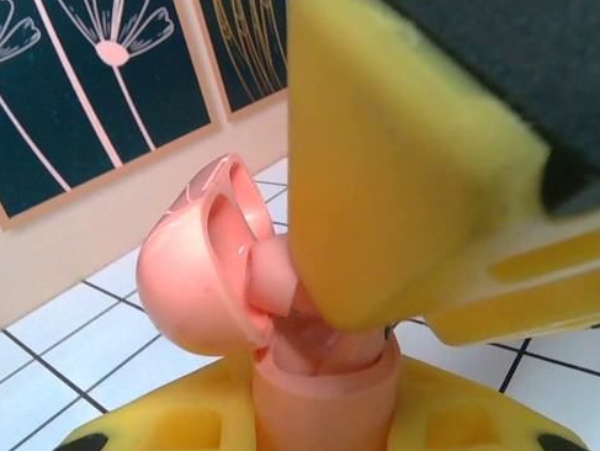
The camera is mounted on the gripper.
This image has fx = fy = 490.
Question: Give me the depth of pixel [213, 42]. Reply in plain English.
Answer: Measured from the camera, pixel [213, 42] is 71.7 cm away.

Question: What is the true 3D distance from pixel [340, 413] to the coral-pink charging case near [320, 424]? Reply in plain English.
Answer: A string stretched from pixel [340, 413] to the coral-pink charging case near [320, 424] would measure 0.3 cm.

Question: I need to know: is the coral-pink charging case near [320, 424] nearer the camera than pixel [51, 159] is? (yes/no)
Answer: yes

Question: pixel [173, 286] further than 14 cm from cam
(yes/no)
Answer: no

